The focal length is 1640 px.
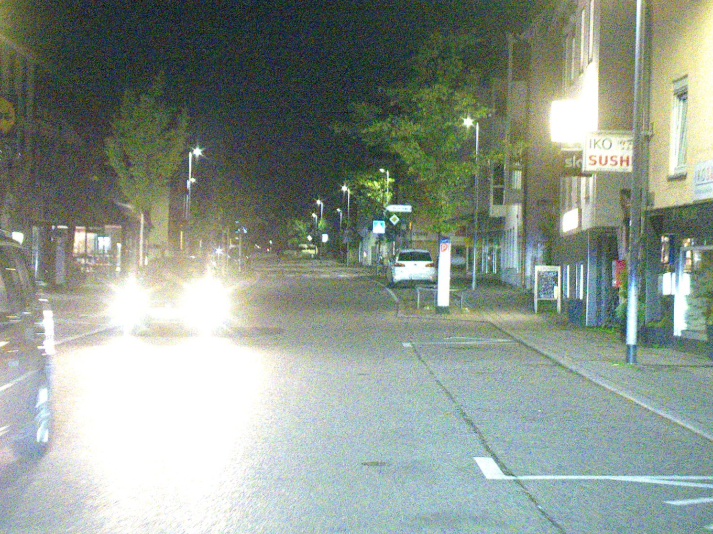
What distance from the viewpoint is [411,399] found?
17286 mm

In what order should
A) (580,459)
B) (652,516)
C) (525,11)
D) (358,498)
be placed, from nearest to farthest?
(652,516) < (358,498) < (580,459) < (525,11)

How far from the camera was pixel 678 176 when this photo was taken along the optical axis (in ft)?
87.4

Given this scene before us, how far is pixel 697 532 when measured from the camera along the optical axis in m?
9.19

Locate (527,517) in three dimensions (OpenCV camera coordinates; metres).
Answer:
(1.00, 1.47, 9.67)

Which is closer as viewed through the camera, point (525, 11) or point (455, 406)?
point (455, 406)

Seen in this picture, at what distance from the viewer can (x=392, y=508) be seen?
9990 millimetres

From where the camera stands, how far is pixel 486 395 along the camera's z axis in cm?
1773

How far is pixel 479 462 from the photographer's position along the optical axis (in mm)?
12107

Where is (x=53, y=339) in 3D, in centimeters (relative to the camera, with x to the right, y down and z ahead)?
(-216, 52, 1161)

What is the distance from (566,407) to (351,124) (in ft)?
81.8

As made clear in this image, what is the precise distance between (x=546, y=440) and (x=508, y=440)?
0.33 metres

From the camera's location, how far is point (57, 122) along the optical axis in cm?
6452

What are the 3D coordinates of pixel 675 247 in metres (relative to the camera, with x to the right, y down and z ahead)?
(5.27, -0.32, 27.11)

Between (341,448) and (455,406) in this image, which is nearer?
(341,448)

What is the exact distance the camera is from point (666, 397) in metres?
17.1

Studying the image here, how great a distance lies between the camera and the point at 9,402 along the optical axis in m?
10.2

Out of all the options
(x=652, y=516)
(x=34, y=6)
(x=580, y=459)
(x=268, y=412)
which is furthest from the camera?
(x=34, y=6)

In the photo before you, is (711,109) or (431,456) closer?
(431,456)

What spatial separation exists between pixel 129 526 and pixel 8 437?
1.34 metres

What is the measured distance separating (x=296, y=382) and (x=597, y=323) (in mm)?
15629

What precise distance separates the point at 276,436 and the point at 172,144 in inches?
1114

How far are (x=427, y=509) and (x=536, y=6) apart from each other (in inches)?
1851
